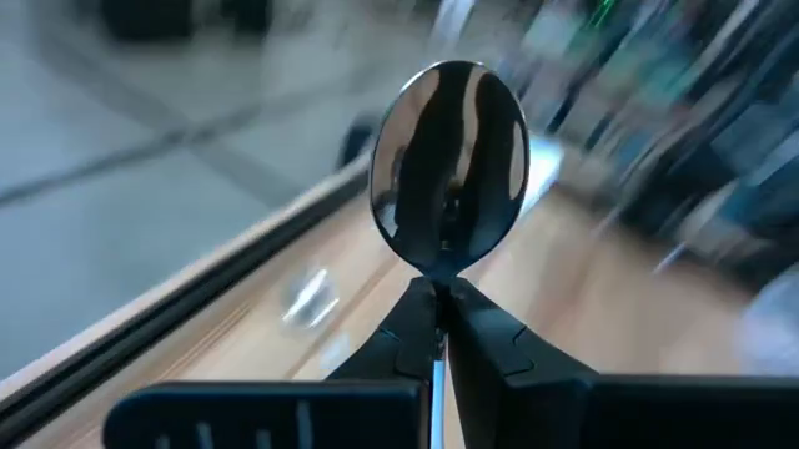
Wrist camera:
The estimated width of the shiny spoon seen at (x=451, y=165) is 4.4 centimetres.
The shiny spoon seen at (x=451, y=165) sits 9.4 centimetres from the camera.
